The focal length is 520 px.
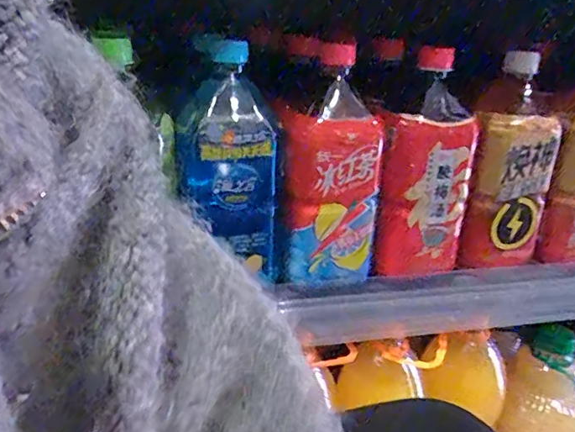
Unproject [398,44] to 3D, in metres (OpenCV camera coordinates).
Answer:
(0.103, -0.160, 0.483)

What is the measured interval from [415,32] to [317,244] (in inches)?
7.71

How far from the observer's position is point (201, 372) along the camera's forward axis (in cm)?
20.9

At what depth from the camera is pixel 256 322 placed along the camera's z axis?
0.751 ft

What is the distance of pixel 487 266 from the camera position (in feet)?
1.71

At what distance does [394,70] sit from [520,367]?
0.35 m

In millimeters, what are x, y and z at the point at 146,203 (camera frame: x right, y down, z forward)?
(-54, -5, 198)

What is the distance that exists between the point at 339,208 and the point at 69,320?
29.3 centimetres

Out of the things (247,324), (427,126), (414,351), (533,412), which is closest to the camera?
(247,324)

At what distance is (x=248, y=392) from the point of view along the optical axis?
0.730 ft

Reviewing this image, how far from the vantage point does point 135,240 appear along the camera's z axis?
0.19m

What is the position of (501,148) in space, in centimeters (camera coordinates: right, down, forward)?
(20.1, -6.3, 48.6)

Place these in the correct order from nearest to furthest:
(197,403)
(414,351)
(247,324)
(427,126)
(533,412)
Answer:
(197,403), (247,324), (427,126), (414,351), (533,412)

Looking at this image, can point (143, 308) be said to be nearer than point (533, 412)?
Yes

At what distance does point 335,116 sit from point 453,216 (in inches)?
5.70

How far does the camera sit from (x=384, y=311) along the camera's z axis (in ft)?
1.61

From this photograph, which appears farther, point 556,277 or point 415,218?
point 556,277

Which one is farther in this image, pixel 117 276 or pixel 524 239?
pixel 524 239

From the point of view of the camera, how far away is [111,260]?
187 millimetres

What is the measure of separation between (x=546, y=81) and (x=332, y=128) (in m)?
0.24

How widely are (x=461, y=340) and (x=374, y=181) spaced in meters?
0.20

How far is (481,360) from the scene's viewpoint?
0.54m

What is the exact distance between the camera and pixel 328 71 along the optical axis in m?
0.43
